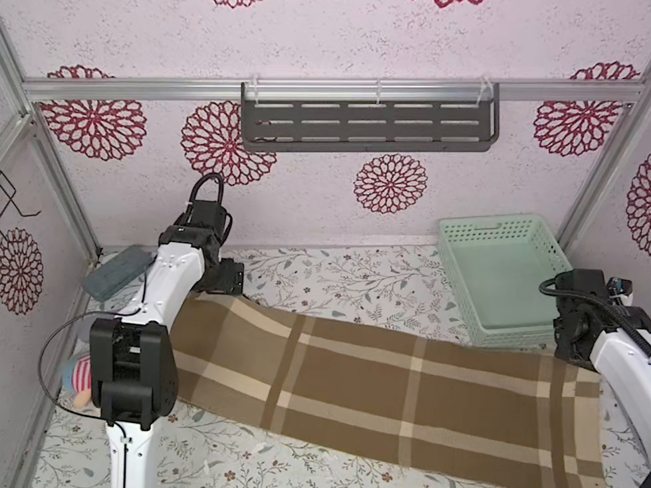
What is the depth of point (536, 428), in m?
0.933
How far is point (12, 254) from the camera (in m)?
0.948
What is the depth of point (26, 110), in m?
0.956
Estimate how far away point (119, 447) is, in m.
0.627
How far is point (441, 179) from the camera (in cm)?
114.4
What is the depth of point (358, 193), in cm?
117.1
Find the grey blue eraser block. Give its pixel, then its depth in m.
(112, 276), 1.147 m
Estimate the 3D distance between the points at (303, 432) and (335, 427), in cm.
6.1
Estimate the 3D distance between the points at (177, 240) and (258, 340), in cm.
34.9
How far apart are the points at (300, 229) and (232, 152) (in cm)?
26.5
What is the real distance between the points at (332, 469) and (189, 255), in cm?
46.0
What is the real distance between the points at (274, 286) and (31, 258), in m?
0.515
